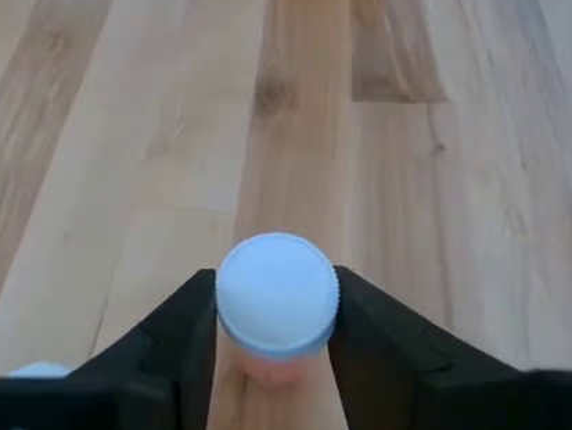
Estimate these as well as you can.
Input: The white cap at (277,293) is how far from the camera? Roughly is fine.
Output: 9cm
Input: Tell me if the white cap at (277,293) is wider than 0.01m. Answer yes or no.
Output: yes
